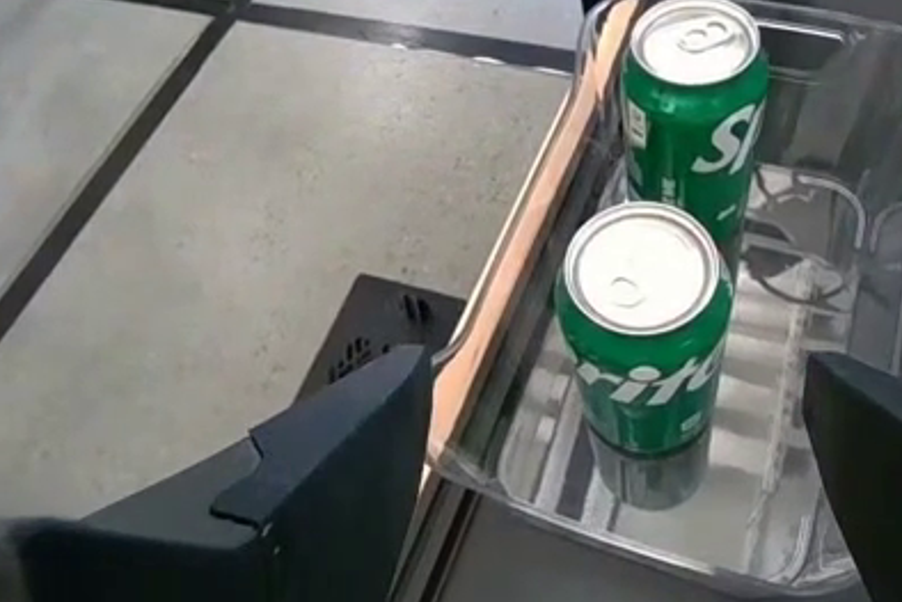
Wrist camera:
the way the green can seen at [642, 282] has to move sideways to be horizontally centred in the shot: left.
In image coordinates, the white logo seen at [733, 145] lies on the following side of the gripper: right.
The white logo seen at [733, 145] is the target; the vertical direction the green can seen at [642, 282] needs to travel in the image is up.
